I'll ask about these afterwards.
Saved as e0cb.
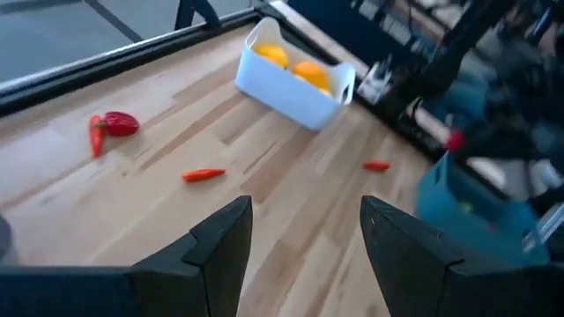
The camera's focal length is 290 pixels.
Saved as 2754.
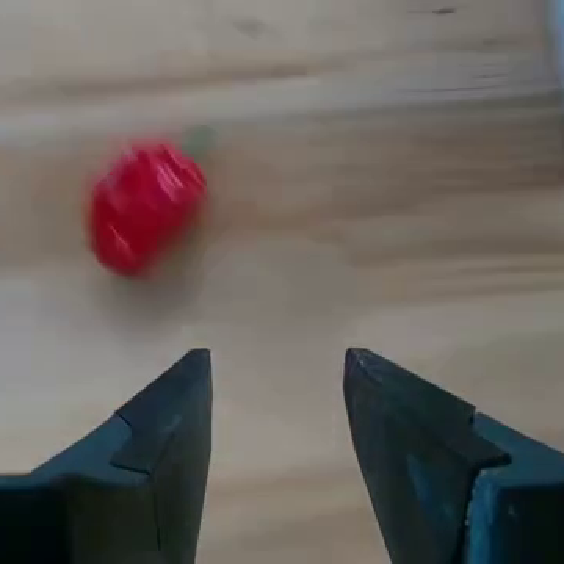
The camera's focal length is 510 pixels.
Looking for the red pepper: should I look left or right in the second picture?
left
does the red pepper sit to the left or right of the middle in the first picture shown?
left
